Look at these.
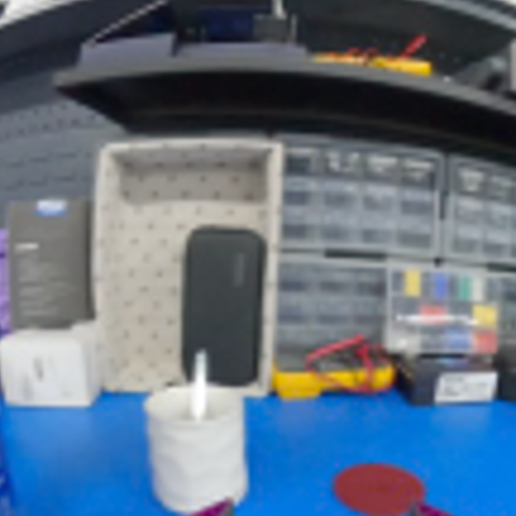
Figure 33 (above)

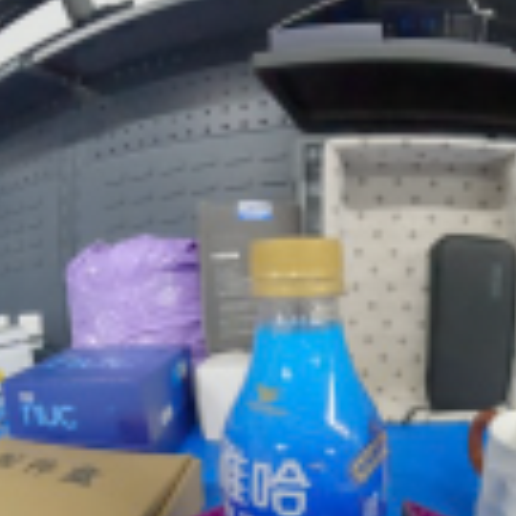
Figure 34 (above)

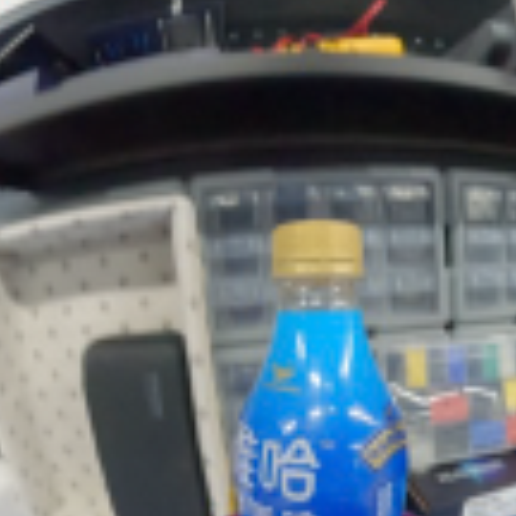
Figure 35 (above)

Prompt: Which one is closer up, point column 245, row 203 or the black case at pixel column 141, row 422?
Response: black case at pixel column 141, row 422

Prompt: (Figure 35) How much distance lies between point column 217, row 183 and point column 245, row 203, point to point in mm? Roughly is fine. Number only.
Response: 38

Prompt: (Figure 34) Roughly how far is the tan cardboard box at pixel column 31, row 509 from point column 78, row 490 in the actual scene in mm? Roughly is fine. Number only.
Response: 43

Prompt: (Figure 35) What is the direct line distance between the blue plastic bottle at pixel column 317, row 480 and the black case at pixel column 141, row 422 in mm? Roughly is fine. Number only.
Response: 312

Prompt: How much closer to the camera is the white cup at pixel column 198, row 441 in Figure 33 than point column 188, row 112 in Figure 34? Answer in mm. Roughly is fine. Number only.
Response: 530

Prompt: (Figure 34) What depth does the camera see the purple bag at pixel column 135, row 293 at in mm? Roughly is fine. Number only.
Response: 572

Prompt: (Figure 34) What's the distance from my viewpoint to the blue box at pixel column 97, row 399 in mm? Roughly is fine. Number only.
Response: 383

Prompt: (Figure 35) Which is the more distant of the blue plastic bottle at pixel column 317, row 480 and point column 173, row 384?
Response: point column 173, row 384

